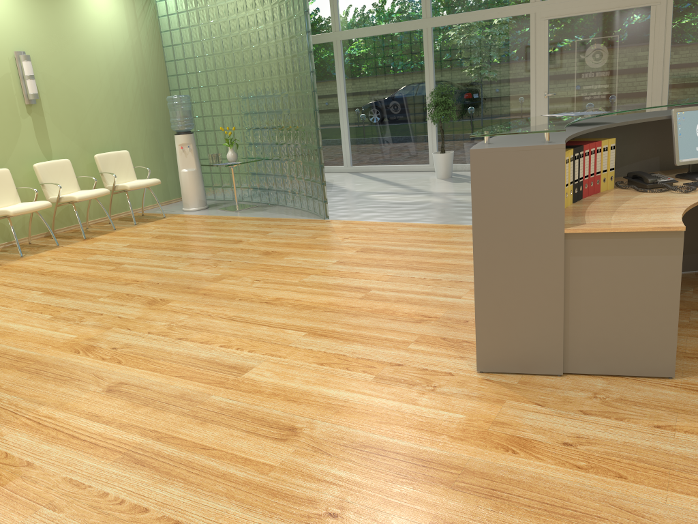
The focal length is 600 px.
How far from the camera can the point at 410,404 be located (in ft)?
8.87

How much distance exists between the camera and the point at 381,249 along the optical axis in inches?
211

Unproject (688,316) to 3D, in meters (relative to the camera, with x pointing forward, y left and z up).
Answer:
(3.38, -1.90, -0.30)

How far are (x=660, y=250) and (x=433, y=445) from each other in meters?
1.27

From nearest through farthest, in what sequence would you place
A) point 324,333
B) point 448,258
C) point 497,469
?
point 497,469
point 324,333
point 448,258

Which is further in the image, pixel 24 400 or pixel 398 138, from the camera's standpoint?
pixel 398 138

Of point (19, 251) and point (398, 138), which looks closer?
point (19, 251)

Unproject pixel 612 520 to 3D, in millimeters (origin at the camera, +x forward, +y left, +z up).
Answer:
(1901, -828, -813)

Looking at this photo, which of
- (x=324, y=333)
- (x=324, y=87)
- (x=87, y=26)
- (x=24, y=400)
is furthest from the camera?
(x=324, y=87)

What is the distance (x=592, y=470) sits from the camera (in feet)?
7.05

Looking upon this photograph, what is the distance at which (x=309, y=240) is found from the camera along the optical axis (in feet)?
19.4

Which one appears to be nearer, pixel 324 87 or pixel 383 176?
pixel 383 176

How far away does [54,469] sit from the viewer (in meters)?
2.45

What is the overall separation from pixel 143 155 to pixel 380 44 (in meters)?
4.16

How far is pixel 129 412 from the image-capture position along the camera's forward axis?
285cm

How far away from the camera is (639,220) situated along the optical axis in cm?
267

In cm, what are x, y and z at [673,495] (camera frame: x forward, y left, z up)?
(199, -107, -77)

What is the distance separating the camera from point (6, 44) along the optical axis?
22.1 feet

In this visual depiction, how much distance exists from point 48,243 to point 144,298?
120 inches

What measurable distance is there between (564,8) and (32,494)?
27.8ft

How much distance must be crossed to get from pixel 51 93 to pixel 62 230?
1646 mm

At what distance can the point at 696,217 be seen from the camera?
3.97 meters

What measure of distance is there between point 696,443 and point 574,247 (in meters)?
0.90
